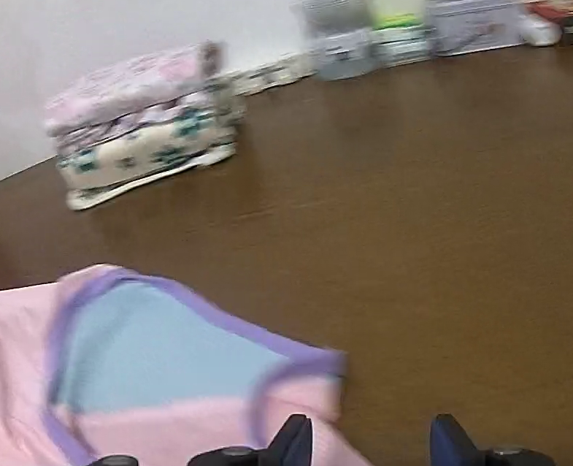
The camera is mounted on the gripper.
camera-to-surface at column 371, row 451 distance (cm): 21
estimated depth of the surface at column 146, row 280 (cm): 36
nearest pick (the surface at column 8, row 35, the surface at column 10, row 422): surface at column 10, row 422
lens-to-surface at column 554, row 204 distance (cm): 31
